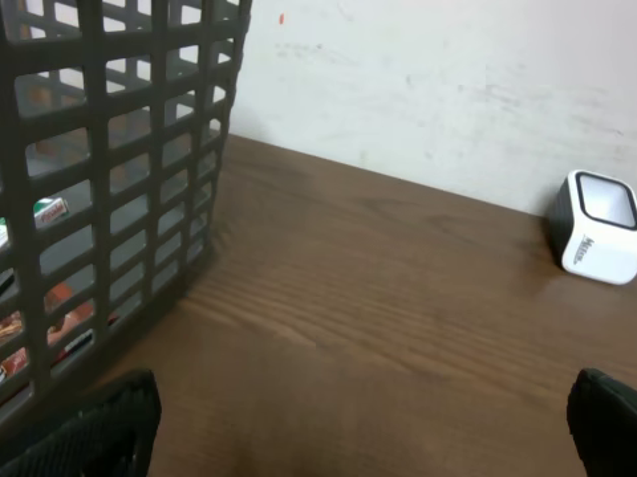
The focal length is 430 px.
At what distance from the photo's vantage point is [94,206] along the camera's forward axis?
19.4 centimetres

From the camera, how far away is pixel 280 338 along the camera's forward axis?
327 millimetres

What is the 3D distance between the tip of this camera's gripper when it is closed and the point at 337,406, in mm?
205

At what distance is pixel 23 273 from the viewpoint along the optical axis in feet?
0.57

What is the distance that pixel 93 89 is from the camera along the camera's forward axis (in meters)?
0.17

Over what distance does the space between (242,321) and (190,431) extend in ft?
0.31

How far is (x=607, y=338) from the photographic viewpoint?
38.2 centimetres

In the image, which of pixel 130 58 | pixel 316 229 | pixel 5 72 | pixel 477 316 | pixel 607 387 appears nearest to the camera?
pixel 607 387

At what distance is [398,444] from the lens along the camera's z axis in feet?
0.88

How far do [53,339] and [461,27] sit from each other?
0.50m

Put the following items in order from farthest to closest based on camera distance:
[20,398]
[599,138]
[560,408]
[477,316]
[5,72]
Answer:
1. [599,138]
2. [477,316]
3. [560,408]
4. [20,398]
5. [5,72]

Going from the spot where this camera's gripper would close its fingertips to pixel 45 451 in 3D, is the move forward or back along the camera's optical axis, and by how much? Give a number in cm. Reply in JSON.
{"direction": "back", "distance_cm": 2.6}

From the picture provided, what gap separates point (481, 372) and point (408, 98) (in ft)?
1.19

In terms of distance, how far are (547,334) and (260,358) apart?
0.846ft

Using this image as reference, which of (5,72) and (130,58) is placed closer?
(5,72)

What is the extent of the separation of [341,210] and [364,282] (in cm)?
12.9

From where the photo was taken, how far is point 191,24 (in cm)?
20.5

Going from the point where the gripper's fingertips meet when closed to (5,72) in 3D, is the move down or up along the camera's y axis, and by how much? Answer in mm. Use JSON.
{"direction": "up", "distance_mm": 83}

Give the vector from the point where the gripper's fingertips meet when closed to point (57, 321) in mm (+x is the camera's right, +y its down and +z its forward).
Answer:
(-126, 4, 112)

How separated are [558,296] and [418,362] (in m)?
0.20

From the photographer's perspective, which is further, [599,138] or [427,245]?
[599,138]

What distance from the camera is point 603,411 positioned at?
0.08 metres

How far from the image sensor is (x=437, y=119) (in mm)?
549

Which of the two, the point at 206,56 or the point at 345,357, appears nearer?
the point at 206,56

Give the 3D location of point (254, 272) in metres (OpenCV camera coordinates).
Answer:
(-0.055, 0.030, 0.385)

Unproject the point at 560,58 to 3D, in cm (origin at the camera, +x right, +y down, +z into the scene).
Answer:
(28.5, -21.2, 47.9)

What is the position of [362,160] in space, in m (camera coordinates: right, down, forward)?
(0.064, -0.109, 0.603)
